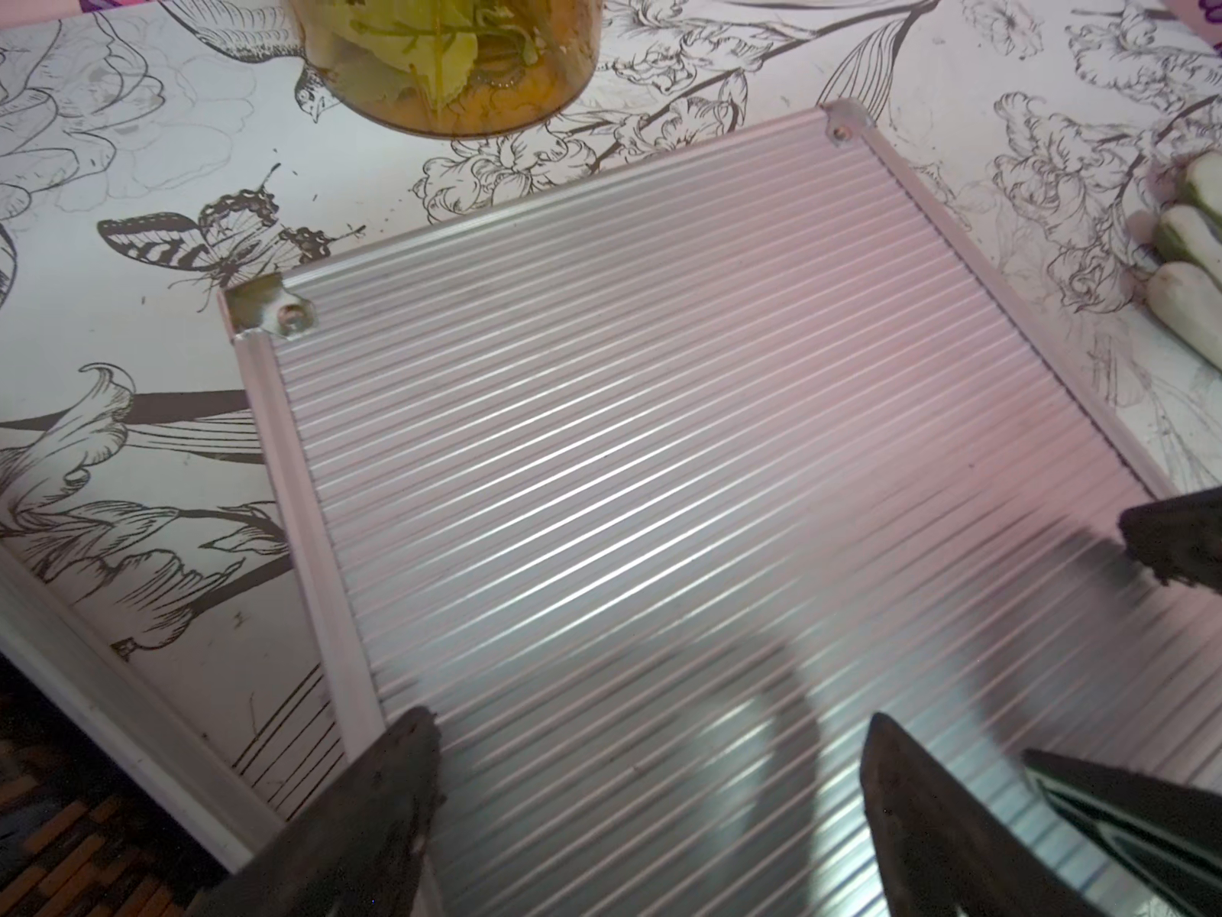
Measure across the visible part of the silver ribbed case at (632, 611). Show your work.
Physical size ≈ 21.1 cm
Endpoints: (335, 703), (1145, 453)
Apparent size = √((1145 − 335)² + (703 − 453)²) = 848 px
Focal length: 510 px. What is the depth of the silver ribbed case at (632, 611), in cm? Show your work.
Depth = focal length × physical size ÷ apparent size = 510 × 21.1 ÷ 848 = 12.7 cm
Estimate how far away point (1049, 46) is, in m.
0.310
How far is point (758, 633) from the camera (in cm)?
11.8
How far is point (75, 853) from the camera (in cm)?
10.4
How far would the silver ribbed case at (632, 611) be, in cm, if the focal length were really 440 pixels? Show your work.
Depth = focal length × physical size ÷ apparent size = 440 × 21.1 ÷ 848 = 10.9 cm
